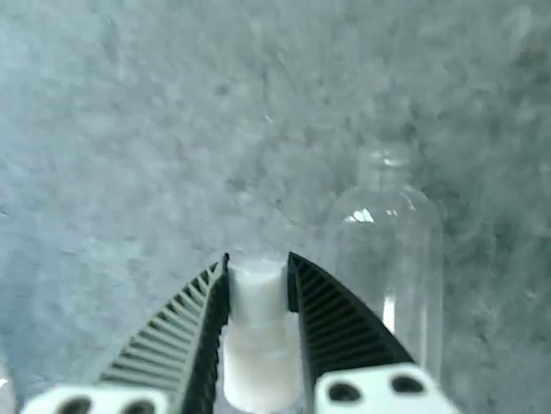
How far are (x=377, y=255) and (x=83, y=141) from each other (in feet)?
0.583

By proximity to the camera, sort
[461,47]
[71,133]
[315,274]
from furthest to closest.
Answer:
[71,133], [461,47], [315,274]

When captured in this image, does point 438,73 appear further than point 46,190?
No

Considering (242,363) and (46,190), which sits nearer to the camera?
(242,363)

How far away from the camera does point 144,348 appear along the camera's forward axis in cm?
9.0

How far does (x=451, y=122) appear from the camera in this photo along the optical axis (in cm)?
17.1

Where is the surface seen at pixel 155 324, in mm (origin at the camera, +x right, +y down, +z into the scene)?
(-30, 29, 98)

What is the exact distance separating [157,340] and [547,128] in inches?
6.65

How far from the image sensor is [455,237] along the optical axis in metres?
0.176

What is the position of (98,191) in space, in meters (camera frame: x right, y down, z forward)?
(-0.104, -0.011, 0.230)

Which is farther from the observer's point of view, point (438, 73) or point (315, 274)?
point (438, 73)

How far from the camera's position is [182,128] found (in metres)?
0.209

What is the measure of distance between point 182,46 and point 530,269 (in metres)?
0.197

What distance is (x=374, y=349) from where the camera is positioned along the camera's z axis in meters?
0.087

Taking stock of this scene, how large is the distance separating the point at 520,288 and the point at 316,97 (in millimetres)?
125

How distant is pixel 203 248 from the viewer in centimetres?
21.6

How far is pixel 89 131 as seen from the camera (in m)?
0.226

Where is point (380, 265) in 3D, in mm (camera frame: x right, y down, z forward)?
(51, 26, 187)

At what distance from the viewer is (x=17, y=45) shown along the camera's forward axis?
9.15 inches

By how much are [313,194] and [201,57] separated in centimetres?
9.1

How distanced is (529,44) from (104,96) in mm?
209

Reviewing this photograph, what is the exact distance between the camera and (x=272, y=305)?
0.125 meters

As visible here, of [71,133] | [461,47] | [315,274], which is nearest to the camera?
[315,274]
